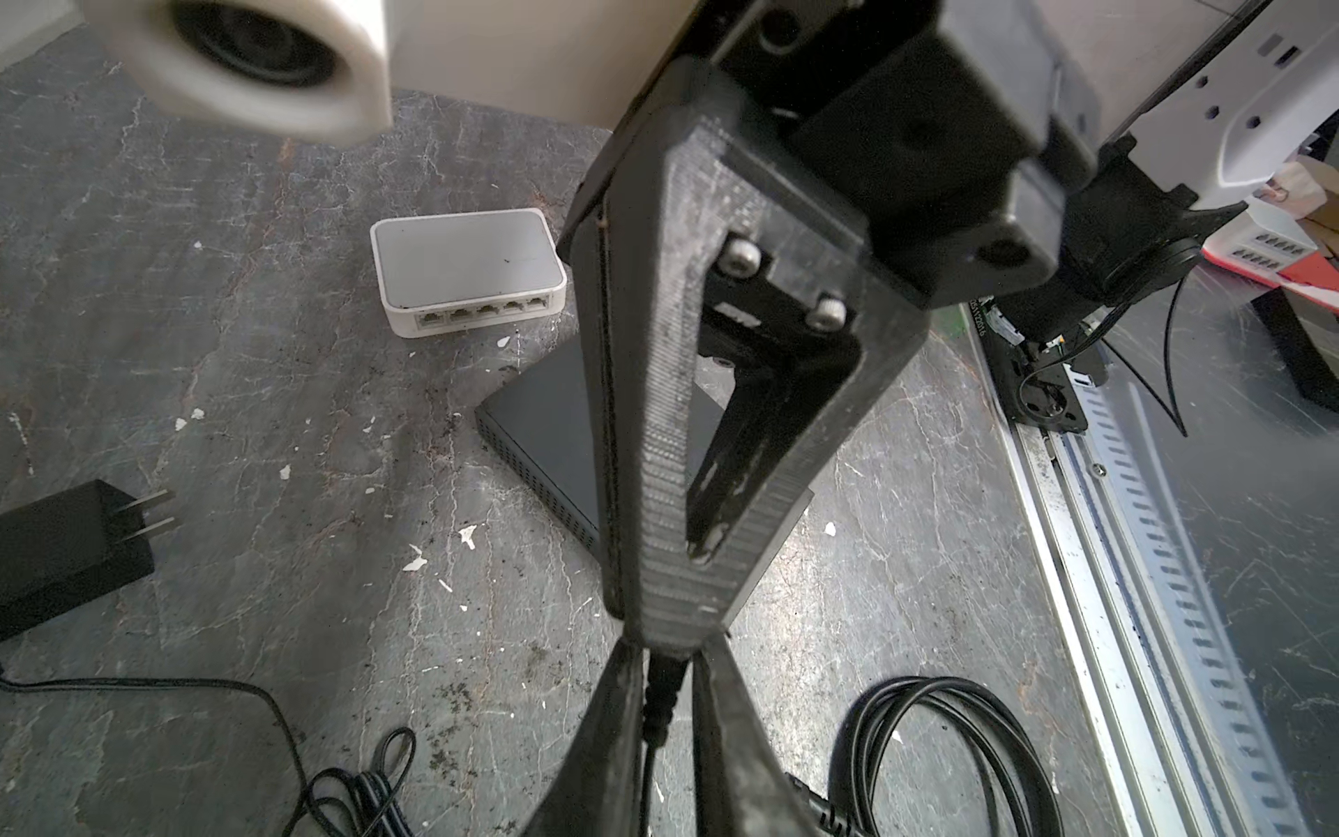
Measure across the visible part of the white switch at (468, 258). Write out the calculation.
Actual size ~ 7.2 cm
Endpoints: (461, 214), (479, 327)
Size in pixels = sqrt((479 - 461)**2 + (327 - 214)**2) = 114 px
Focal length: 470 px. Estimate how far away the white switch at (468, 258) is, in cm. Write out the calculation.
Distance from the camera = focal length * actual size / size in pixels = 470 * 7.2 / 114 = 29.7 cm
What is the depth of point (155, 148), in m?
0.29
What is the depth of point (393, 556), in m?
0.22
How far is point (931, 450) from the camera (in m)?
0.33
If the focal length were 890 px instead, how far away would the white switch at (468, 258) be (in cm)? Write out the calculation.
Distance from the camera = focal length * actual size / size in pixels = 890 * 7.2 / 114 = 56.2 cm
